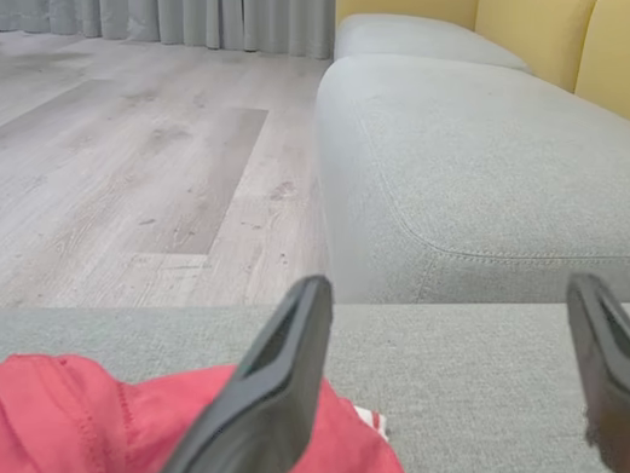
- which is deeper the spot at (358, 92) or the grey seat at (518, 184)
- the spot at (358, 92)
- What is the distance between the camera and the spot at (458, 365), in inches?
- roughly 11.7 inches
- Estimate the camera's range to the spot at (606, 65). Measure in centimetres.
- roughly 131.8 centimetres
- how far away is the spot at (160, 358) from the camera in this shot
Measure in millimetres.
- roughly 313 millimetres
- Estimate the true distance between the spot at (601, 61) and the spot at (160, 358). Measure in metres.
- roughly 1.381 metres
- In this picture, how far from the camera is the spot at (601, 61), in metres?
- roughly 1.346 metres
